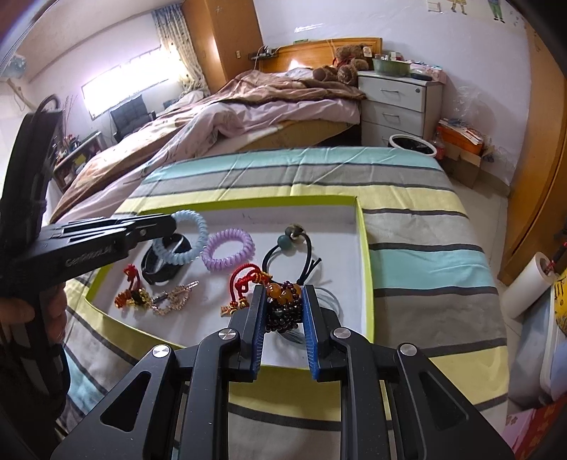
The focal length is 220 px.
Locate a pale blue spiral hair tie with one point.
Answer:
[193,240]

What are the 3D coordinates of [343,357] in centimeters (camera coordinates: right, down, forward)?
(2.2, 4.3, 6.7)

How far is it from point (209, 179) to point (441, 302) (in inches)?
13.86

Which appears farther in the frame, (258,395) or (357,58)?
(357,58)

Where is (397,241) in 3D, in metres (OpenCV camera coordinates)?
(0.110, 0.004, 0.188)

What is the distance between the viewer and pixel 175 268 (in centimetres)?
20.3

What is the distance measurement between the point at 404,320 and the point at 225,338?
132 millimetres

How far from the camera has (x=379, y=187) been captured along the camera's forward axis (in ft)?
0.811

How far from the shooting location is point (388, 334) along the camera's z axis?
13.3 cm

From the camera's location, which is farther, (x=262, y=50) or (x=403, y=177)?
(x=262, y=50)

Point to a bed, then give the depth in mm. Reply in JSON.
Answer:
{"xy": [247, 106], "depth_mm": 846}

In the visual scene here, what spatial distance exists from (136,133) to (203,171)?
1.739m

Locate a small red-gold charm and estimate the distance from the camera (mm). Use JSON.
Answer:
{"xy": [126, 295], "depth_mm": 186}

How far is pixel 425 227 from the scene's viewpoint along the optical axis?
0.631 ft

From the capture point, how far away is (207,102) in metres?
1.603

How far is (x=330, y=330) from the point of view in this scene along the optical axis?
0.263 ft

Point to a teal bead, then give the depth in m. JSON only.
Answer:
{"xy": [287, 242], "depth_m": 0.198}

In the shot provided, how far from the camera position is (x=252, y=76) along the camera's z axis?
1638 mm

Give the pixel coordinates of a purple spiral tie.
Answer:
[228,249]

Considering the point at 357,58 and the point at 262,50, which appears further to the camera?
the point at 262,50

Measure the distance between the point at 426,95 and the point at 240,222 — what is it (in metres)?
1.091

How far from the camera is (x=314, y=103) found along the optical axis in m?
0.878

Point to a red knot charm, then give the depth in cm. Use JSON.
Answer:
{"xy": [247, 281], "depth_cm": 16.9}
